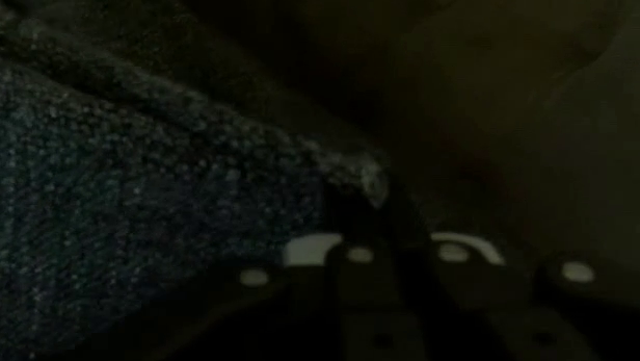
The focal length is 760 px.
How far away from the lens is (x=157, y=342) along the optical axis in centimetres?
10.4

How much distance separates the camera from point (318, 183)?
0.16 meters

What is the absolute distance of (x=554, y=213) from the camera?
1.703 feet

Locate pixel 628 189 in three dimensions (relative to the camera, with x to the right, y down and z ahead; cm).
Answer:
(18.8, 0.5, 49.9)

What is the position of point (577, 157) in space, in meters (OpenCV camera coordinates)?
(0.164, -0.016, 0.516)

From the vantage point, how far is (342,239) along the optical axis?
0.14m

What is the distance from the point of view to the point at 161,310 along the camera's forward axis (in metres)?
0.11

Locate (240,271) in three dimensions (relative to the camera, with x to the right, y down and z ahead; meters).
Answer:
(-0.013, 0.014, 0.121)

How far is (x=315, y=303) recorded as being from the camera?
12.5 centimetres

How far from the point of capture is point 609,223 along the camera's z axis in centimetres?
50.1

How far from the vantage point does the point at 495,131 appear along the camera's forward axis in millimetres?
549

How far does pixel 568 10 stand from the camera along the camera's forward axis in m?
0.53
